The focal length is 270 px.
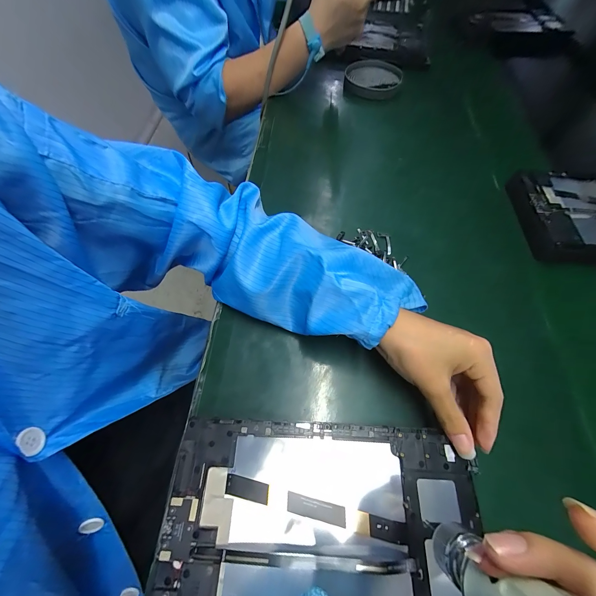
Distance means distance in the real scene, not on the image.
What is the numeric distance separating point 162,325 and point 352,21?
0.549 m

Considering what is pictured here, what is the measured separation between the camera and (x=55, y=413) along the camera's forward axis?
0.215 meters

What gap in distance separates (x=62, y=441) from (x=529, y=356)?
0.474 m

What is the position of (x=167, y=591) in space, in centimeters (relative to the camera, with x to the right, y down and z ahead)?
(-8.9, 20.1, 18.3)

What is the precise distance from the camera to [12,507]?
18.0 centimetres

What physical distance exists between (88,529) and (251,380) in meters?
0.208

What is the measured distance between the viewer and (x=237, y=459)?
221 millimetres

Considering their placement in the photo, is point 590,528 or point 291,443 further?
point 291,443

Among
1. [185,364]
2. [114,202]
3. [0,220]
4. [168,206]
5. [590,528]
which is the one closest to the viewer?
[590,528]

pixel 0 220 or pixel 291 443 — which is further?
pixel 291 443

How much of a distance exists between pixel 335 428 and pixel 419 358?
0.095 metres

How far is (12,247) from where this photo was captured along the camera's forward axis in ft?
0.553

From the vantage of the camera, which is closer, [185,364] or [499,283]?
[499,283]

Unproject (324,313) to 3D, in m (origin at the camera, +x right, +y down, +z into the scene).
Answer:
(0.025, 0.015, 0.252)

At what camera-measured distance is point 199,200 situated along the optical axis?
0.255 m

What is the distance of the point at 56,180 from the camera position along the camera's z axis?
0.193 m

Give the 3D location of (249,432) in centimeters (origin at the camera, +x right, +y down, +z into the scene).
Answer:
(-4.1, 11.5, 23.1)

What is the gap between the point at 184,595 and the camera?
183mm

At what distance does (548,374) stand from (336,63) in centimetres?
68.3

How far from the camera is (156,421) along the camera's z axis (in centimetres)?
34.3

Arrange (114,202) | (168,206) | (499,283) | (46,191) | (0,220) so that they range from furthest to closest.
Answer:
(499,283), (168,206), (114,202), (46,191), (0,220)

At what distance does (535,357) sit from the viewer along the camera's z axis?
1.031 ft

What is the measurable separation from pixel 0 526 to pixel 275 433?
7.24 inches
